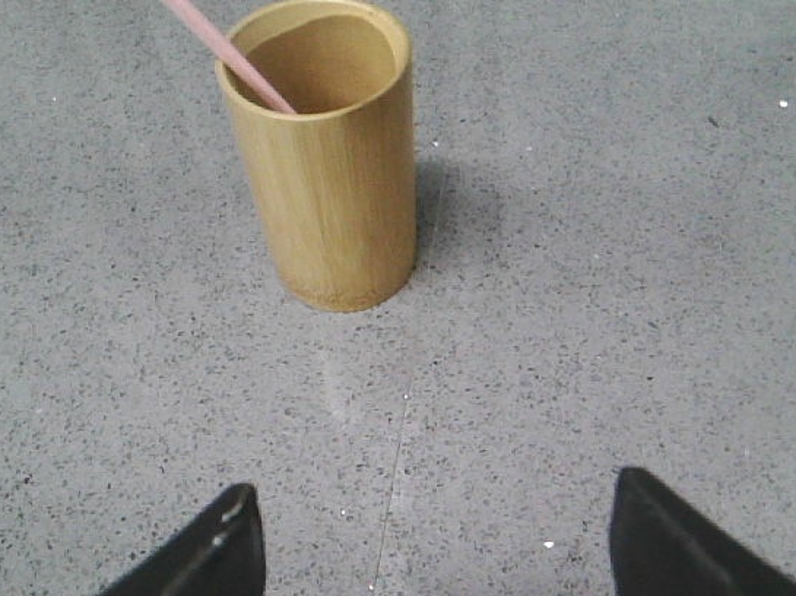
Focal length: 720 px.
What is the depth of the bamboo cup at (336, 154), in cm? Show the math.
Actual size ≈ 7.5 cm
Endpoints: (243, 157), (413, 153)
Size in the image = √((413 − 243)² + (157 − 153)²) = 170 px
Depth = focal length × actual size / size in the image = 720 × 7.5 / 170 = 31.8 cm
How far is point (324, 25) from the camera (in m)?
0.327
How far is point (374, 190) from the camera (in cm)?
31.9
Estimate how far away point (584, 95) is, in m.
0.484
